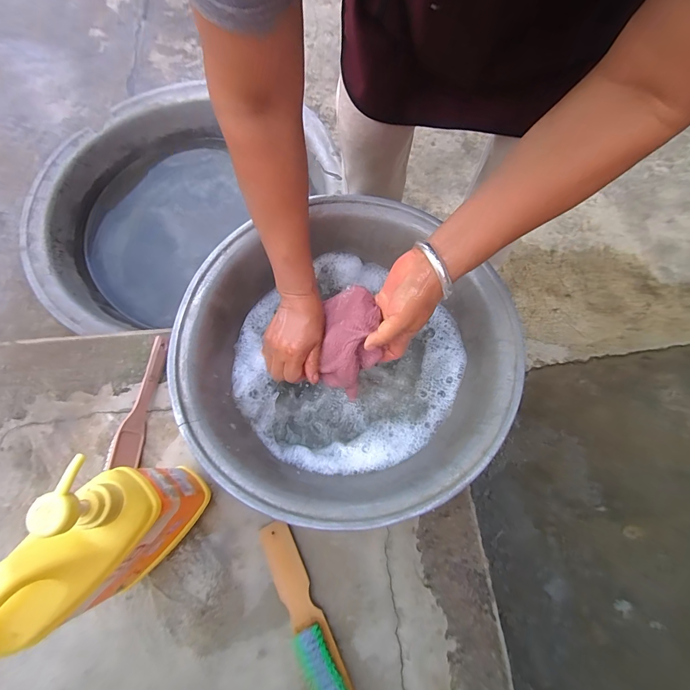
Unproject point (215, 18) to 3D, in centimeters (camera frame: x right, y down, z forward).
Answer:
(-8.7, -21.9, 22.5)

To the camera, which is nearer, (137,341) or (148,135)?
(137,341)

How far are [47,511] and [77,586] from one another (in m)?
0.095

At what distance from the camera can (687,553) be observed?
0.761 meters

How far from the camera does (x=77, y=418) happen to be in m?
0.492

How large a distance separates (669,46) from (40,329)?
1272 mm

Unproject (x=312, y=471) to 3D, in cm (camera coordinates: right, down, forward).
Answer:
(-4.1, 16.0, 42.3)

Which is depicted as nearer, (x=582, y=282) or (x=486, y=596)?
(x=486, y=596)

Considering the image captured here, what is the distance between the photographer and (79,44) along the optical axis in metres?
1.364

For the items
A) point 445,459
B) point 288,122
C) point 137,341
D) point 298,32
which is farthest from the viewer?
point 137,341

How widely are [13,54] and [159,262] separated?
1.261 meters

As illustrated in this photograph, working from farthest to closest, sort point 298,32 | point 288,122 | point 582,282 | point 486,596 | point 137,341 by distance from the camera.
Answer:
point 582,282 > point 137,341 > point 486,596 > point 288,122 > point 298,32

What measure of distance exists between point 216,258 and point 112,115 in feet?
2.793

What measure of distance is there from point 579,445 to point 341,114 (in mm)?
920

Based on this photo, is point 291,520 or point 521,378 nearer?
point 291,520

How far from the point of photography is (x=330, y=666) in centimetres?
38.8

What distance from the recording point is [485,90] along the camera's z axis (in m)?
0.449

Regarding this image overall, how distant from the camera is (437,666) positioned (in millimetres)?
404

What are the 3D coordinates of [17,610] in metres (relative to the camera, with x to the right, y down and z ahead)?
(-0.246, 0.199, 0.251)

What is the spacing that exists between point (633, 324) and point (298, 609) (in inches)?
40.94

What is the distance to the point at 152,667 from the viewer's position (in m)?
0.403

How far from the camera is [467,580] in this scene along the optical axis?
43.8 cm

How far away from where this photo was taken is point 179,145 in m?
1.011
